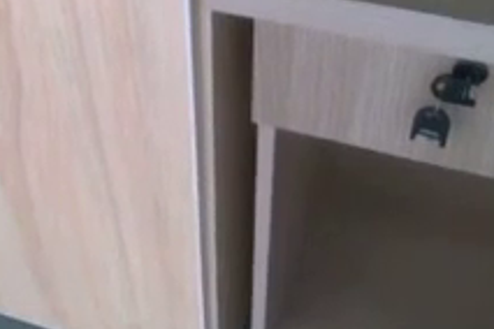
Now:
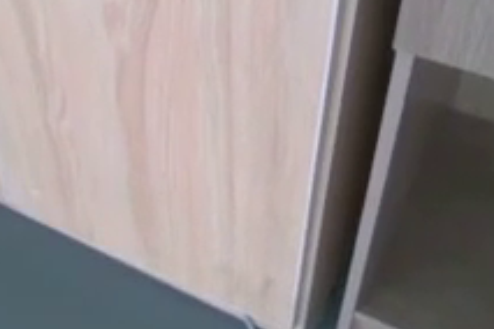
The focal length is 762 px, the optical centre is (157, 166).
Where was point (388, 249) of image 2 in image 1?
[289, 284]
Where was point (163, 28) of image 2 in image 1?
[32, 117]
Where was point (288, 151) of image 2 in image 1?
[172, 220]
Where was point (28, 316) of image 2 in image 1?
out of view
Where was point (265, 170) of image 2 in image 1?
[153, 237]
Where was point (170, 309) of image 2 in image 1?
out of view
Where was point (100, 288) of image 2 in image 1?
out of view
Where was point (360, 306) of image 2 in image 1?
out of view
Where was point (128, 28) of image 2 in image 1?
out of view
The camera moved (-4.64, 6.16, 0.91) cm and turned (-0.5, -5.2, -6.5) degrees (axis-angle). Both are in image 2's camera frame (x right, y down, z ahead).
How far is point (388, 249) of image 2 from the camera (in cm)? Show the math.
In image 1: (289, 284)
Lens distortion: small
With the camera's turn undone = (289, 284) rotated by (0.5, 5.2, 6.5) degrees = (347, 298)
Shift in y = 298 - 249 = 49 px
Pixels from centre = 298 - 166 = 132 px
Depth = (focal length * move down - pixels from centre * move ahead) / shift = (762 * 6.16 - 132 * 0.91) / 49 = (4693.92 - 120.12) / 49 = 4573.8 / 49 = 93.3 cm
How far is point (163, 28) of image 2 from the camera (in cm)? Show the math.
In image 1: (32, 117)
Lens distortion: small
With the camera's turn undone = (32, 117) rotated by (0.5, 5.2, 6.5) degrees = (109, 101)
Shift in y = 101 - 28 = 73 px
Pixels from centre = 101 - 166 = -65 px
Depth = (focal length * move down - pixels from centre * move ahead) / shift = (762 * 6.16 - (-65) * 0.91) / 73 = (4693.92 - (-59.15)) / 73 = 4753.07 / 73 = 65.1 cm
